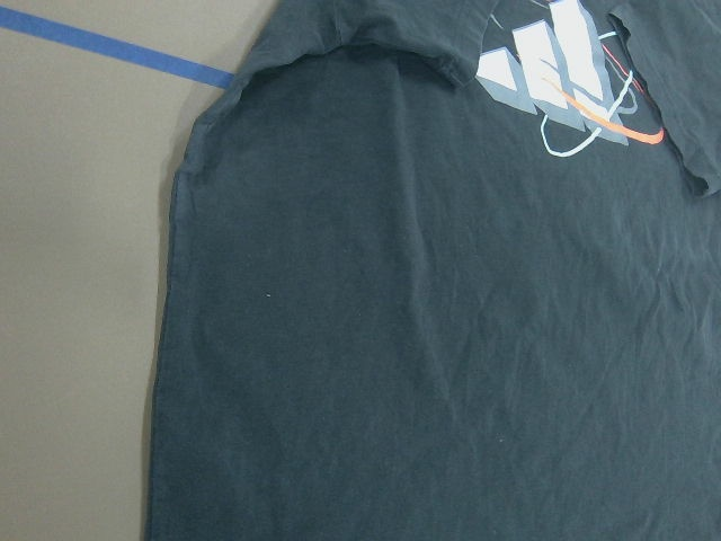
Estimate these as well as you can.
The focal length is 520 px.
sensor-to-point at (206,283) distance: 276 millimetres.
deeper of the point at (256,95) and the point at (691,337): The point at (691,337).
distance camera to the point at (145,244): 265 millimetres.
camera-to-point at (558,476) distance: 377 millimetres.
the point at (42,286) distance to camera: 243 millimetres.
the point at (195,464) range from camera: 265 millimetres.
